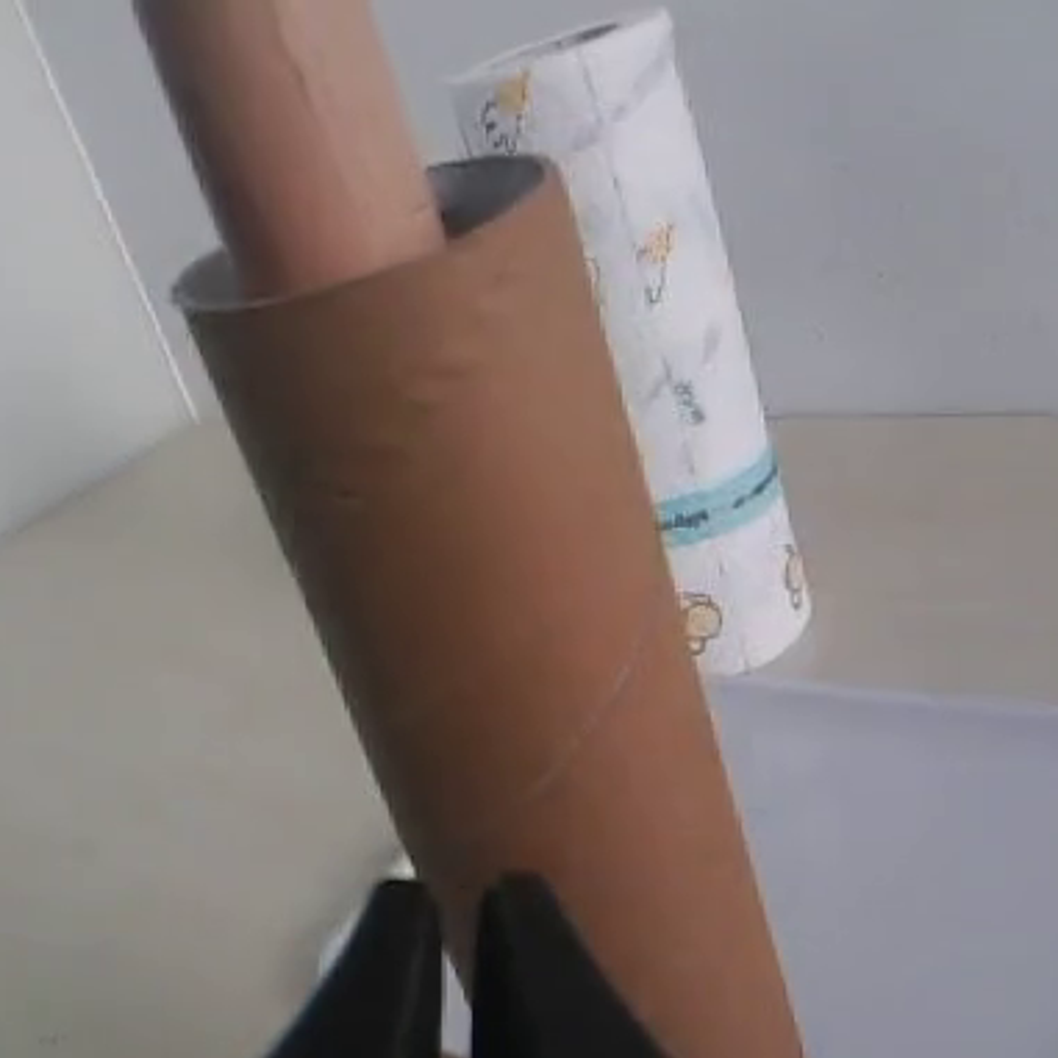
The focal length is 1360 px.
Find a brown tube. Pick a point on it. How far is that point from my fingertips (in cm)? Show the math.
Where the fingertips would meet: pixel (460, 974), depth ~ 12.0 cm
Brown tube: pixel (426, 415), depth ~ 15.7 cm
Ahead = object depth - fingertip depth = 15.7 - 12.0 = 3.7 cm
Right of the fingertips ~ -0.4 cm
Down from the fingertips ~ -5.4 cm
Total distance = sqrt(ahead**2 + right**2 + down**2) = sqrt(3.7**2 + (-0.4)**2 + (-5.4)**2) = 6.6 cm
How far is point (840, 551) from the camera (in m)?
0.617
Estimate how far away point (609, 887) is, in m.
0.188
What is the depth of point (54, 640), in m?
0.836
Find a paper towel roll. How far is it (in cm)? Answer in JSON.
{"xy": [587, 98], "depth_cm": 46.5}
